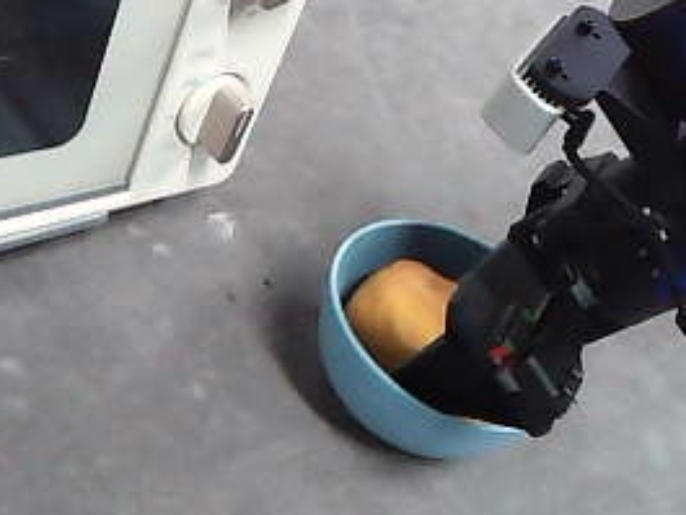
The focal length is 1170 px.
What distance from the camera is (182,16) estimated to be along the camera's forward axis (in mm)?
476

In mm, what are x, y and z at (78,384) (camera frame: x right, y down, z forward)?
(-111, 53, 484)

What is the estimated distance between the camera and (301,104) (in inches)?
27.52

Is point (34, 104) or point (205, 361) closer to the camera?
point (34, 104)

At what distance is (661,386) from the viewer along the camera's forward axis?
2.083 feet

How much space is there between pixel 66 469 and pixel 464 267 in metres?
0.22

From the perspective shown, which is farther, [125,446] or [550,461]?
[550,461]

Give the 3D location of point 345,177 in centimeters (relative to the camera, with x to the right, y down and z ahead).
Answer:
(0.1, -4.5, 66.4)

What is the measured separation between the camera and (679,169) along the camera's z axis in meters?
0.42

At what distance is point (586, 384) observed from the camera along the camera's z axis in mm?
611

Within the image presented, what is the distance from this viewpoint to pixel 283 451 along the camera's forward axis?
1.645 feet

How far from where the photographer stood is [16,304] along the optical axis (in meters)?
0.50

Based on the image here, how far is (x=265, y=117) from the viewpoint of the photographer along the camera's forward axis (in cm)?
67.6

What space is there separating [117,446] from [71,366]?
0.145 feet

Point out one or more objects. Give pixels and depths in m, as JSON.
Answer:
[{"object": "tan-orange potato", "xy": [397, 309], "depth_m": 0.512}, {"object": "blue bowl", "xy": [376, 407], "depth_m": 0.496}]

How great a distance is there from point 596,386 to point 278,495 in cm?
20.8

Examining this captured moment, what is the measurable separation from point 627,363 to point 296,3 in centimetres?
26.8

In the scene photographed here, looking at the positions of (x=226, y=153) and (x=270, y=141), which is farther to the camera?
(x=270, y=141)
